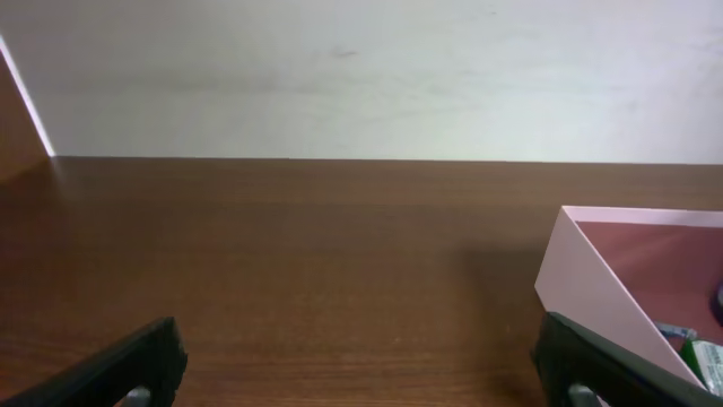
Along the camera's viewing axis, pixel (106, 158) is 61.9 cm out.
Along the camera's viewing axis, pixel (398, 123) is 59.3 cm out.
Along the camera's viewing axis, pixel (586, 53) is 53.4 cm out.
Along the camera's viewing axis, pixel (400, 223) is 45.6 cm out.
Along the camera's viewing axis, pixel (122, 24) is 52.8 cm out.
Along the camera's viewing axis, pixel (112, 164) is 60.1 cm out.
